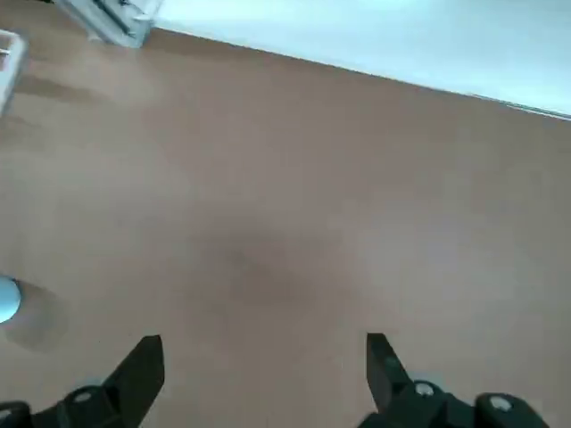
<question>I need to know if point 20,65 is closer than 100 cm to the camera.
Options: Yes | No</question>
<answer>Yes</answer>
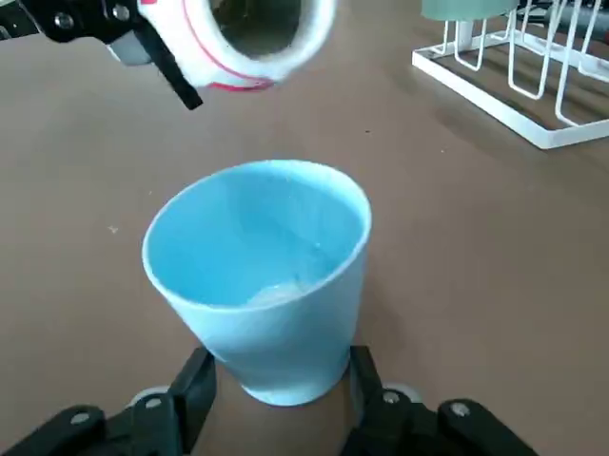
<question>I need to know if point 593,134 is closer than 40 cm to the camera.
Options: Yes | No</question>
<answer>Yes</answer>
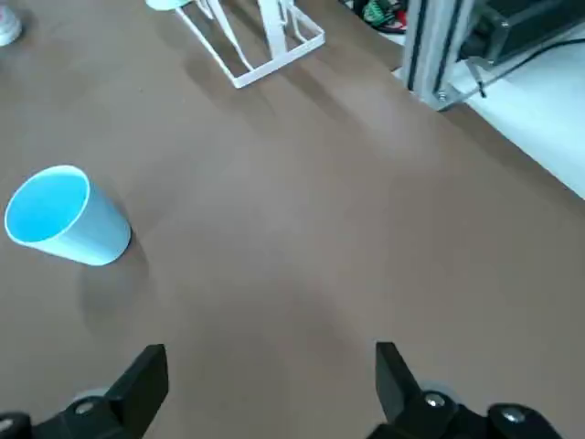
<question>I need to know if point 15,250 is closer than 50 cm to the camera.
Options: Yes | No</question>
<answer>Yes</answer>
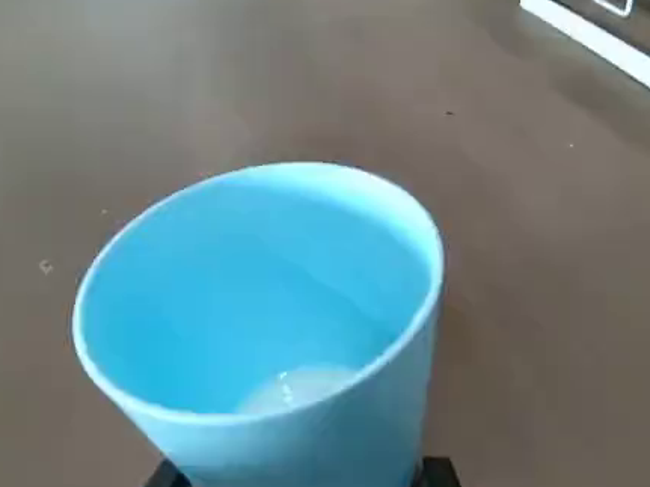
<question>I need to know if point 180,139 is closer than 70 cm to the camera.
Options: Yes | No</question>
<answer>Yes</answer>
